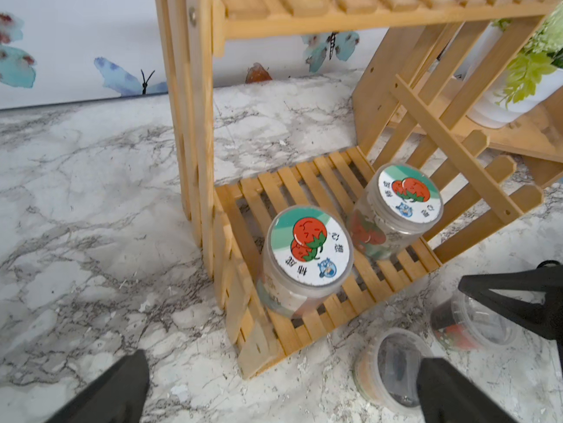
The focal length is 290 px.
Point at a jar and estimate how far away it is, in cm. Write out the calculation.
Pixel: (308, 249)
Opposite edges: (295, 317), (318, 207)
Size in pixels = √((318 − 295)² + (317 − 207)²) = 112 px
True size ≈ 10.6 cm
Distance = focal length × true size / size in pixels = 290 × 10.6 / 112 = 27.4 cm
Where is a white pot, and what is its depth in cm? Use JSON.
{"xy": [493, 115], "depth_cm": 45.2}
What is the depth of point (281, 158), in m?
0.461
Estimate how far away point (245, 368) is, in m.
0.261
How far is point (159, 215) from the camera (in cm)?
36.8
